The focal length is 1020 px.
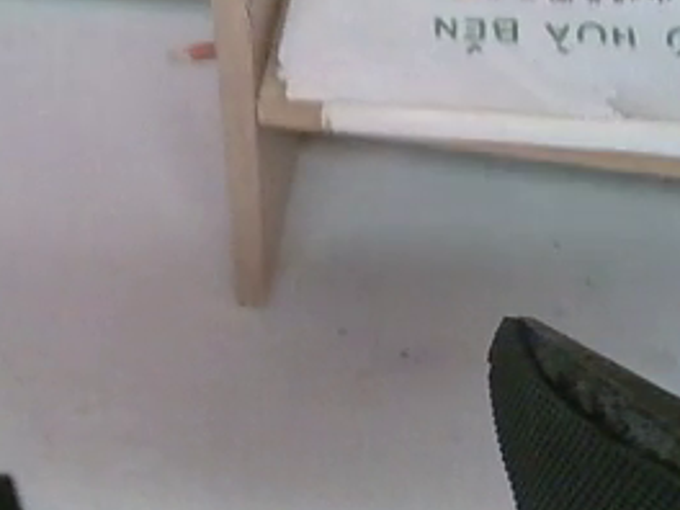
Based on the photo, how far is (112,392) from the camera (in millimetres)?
387

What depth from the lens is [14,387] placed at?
385mm

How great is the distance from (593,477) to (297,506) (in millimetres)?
260

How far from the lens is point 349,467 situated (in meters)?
0.376

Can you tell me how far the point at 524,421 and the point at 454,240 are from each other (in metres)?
0.293

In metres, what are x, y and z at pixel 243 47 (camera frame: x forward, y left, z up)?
(0.287, 0.028, 0.059)

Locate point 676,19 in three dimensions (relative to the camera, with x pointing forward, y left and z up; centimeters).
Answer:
(31.0, -9.7, 6.9)

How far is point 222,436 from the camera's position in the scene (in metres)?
0.380

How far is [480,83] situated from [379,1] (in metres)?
0.043

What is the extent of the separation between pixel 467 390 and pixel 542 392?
263 millimetres

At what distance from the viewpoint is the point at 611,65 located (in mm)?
301

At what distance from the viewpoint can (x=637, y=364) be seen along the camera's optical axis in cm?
40.5

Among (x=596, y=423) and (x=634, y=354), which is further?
(x=634, y=354)

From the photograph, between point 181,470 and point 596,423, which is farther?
point 181,470

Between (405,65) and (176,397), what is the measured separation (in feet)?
0.530

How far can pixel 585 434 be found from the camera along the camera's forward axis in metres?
0.121

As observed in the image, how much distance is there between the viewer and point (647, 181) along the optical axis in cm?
45.4

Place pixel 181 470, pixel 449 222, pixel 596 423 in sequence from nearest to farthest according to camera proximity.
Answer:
1. pixel 596 423
2. pixel 181 470
3. pixel 449 222

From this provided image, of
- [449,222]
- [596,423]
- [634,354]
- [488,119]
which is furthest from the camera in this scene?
[449,222]

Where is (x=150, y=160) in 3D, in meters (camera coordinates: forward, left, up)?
(0.449, 0.085, 0.042)

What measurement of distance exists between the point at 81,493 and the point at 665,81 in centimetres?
23.8

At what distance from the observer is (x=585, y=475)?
121 millimetres

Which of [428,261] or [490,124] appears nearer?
[490,124]
